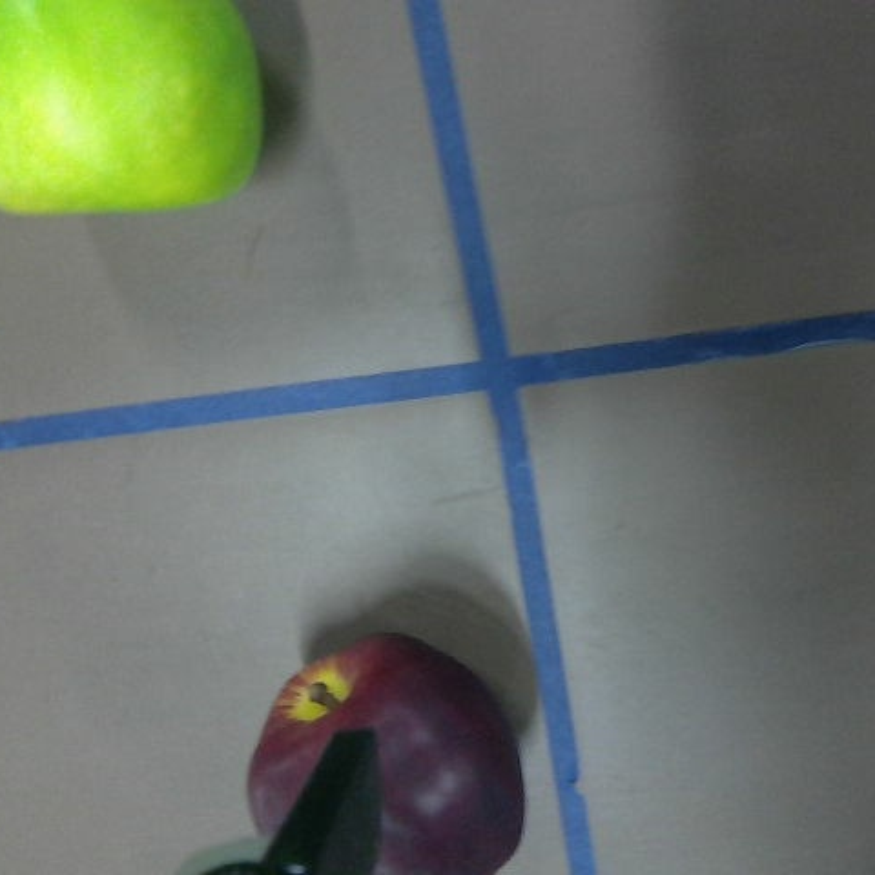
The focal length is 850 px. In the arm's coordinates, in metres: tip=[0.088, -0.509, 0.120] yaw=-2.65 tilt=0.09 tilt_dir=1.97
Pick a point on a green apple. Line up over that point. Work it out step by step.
Green apple: pixel (119, 104)
Spot straight below the gripper: (606, 535)
Error right in the picture ≈ -0.116 m
Error up in the picture ≈ 0.129 m
Picture right, in the arm's axes = (cos(yaw), sin(yaw)) = (cos(-2.65), sin(-2.65)) = (-0.882, -0.472)
Picture up, in the arm's axes = (-sin(yaw), cos(yaw)) = (0.472, -0.882)
Move = error right × picture right + error up × picture up = -0.116 × (-0.882, -0.472) + 0.129 × (0.472, -0.882) = (0.163, -0.059) m
New position = tip + move = (0.088, -0.509) + (0.163, -0.059) = (0.251, -0.568) m
Distance to move = √(0.163² + (-0.059)²) = 0.173 m
Lined up already (within 0.02 m)? 0.173 ≥ 0.02, so no
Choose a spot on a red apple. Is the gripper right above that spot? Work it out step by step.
Red apple: pixel (447, 755)
Spot straight below the gripper: (606, 535)
Error right in the picture ≈ -0.050 m
Error up in the picture ≈ -0.055 m
Picture right, in the arm's axes = (cos(yaw), sin(yaw)) = (cos(-2.65), sin(-2.65)) = (-0.882, -0.472)
Picture up, in the arm's axes = (-sin(yaw), cos(yaw)) = (0.472, -0.882)
Move = error right × picture right + error up × picture up = -0.050 × (-0.882, -0.472) + (-0.055) × (0.472, -0.882) = (0.018, 0.072) m
New position = tip + move = (0.088, -0.509) + (0.018, 0.072) = (0.106, -0.437) m
Distance to move = √(0.018² + 0.072²) = 0.074 m
Lined up (within 0.02 m)? 0.074 ≥ 0.02, so no
